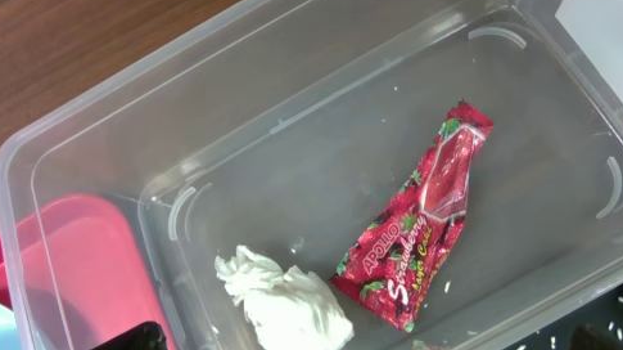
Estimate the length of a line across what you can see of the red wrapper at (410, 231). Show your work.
Physical size ~ 13.3 cm
Edges: (369, 307), (476, 111)
Size in the image = sqrt((476 - 369)**2 + (307 - 111)**2) = 223 px
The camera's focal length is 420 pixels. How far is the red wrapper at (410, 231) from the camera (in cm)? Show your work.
Depth = focal length * physical size / size in the image = 420 * 13.3 / 223 = 25.0 cm
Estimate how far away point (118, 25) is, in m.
0.34
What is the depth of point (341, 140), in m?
0.28
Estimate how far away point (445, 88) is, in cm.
27.7
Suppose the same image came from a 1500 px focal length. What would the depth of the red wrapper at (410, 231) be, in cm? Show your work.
Depth = focal length * physical size / size in the image = 1500 * 13.3 / 223 = 89.5 cm
